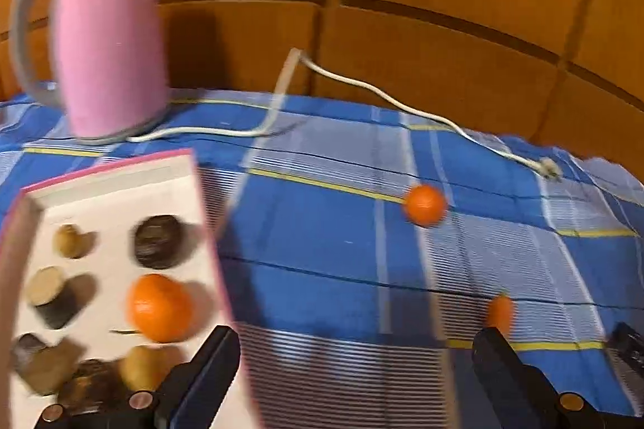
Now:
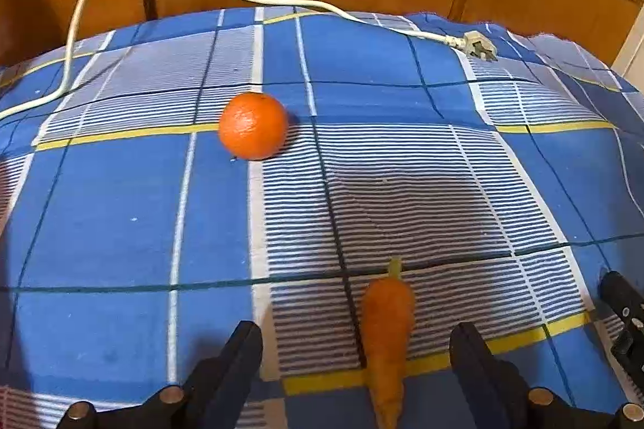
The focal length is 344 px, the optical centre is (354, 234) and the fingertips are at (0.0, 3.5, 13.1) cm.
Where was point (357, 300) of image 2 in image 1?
[483, 309]
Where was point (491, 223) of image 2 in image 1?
[550, 285]
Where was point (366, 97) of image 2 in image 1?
[481, 199]
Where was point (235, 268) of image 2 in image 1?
[417, 282]
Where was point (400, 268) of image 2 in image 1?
[507, 297]
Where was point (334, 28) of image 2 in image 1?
[458, 143]
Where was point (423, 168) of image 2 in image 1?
[514, 248]
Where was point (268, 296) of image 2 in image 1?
[437, 299]
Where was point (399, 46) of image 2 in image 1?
[498, 165]
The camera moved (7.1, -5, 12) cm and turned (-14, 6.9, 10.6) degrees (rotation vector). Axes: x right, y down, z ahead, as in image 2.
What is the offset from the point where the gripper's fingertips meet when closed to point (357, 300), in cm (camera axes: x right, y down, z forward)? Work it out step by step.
In image 1: (483, 309)
Lens distortion: small
Without the rotation = (483, 309) rotated by (14, -6.9, -10.6) degrees = (439, 203)
Disparity in y = 203 - 300 = -97 px
Pixels from centre = 203 - 234 = -31 px
Depth = (focal length * move down - pixels from centre * move ahead) / disparity = (344 * (-5) - (-31) * 12) / (-97) = (-1720 - (-372)) / (-97) = -1348 / (-97) = 13.9 cm
Right of the camera = (x - centre x) * depth / focal length = (357 - 354) * 13.9 / 344 = 0.1 cm
Down from the camera = (y - centre y) * depth / focal length = (300 - 234) * 13.9 / 344 = 2.7 cm
Offset = (right, down, depth) - fingertips = (0.1, 2.7, 13.9) - (0.0, 3.5, 13.1) = (0.1, -0.8, 0.8) cm
Would closing now pinch that exact spot? maybe
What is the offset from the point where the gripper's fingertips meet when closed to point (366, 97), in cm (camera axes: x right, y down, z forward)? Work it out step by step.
In image 1: (481, 199)
Lens distortion: too large to triangulate
Estimated depth ~ 23.4 cm
Right of the camera ~ 0.9 cm
Down from the camera ~ -9.9 cm
Offset = (right, down, depth) - fingertips = (0.9, -9.9, 23.4) - (0.0, 3.5, 13.1) = (0.9, -13.4, 10.3) cm
Would closing now pinch that exact spot? no
